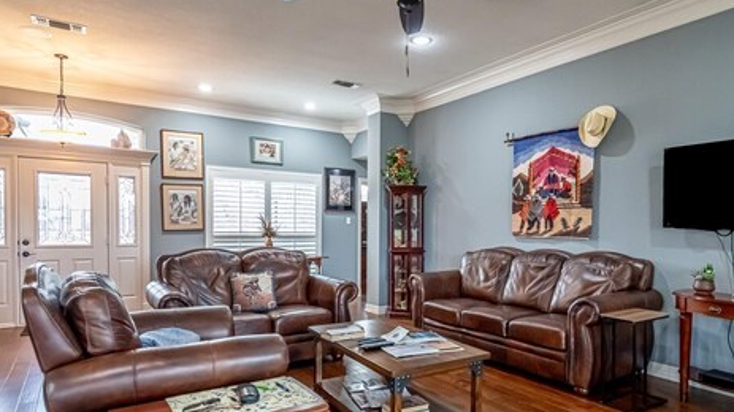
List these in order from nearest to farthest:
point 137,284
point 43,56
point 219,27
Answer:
point 219,27 → point 43,56 → point 137,284

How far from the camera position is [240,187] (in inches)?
276

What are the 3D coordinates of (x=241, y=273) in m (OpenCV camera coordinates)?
(-1.15, 0.64, 4.48)

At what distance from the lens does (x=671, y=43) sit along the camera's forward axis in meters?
3.64

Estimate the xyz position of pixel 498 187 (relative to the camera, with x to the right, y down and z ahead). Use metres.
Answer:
(1.46, -0.19, 5.18)

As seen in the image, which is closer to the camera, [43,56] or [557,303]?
[557,303]

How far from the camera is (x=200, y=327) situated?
9.69 feet

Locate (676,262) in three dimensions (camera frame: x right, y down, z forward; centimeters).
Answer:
(241, 44, 353)

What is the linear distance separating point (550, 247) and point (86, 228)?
5.36 meters

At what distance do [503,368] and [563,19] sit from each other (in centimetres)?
291

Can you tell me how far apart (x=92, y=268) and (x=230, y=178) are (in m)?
2.05

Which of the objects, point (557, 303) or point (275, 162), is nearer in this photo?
point (557, 303)

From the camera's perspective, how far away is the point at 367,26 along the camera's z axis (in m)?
4.09

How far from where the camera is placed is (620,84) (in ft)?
13.1

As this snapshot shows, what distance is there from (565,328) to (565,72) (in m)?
2.51

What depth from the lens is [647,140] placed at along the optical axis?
12.4 feet

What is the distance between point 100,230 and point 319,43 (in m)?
3.64

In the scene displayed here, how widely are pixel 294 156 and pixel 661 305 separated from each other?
5.42 m

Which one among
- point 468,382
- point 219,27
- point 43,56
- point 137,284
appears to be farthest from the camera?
point 137,284

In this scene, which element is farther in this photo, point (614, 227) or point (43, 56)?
point (43, 56)

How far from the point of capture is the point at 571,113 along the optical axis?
14.4 feet

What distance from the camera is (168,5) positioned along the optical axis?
3.81 meters

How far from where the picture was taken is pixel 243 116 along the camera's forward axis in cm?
705
